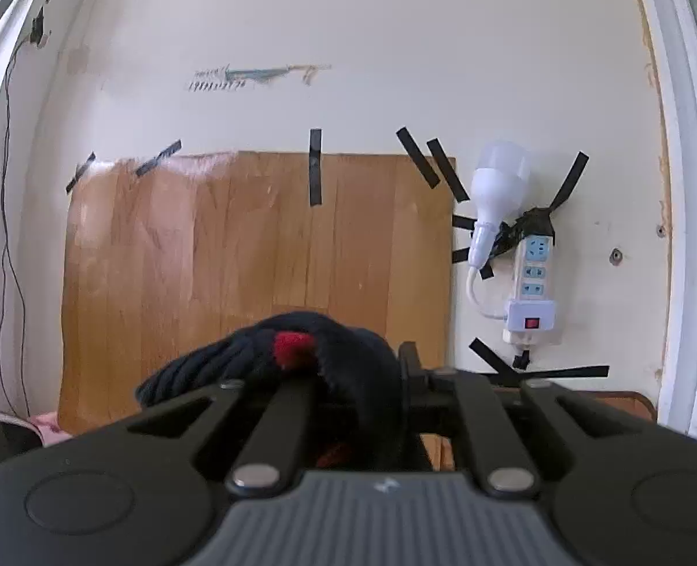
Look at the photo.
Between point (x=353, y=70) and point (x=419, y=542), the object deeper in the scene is point (x=353, y=70).
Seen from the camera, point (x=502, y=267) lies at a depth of fifty-four centimetres.
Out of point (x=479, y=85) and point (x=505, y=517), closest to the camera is point (x=505, y=517).
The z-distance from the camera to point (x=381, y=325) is fifty-eight centimetres.
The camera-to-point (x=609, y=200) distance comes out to fifty centimetres.
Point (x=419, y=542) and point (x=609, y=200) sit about fifty-nine centimetres from each other.
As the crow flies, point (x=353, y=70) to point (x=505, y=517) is sixty-six centimetres.
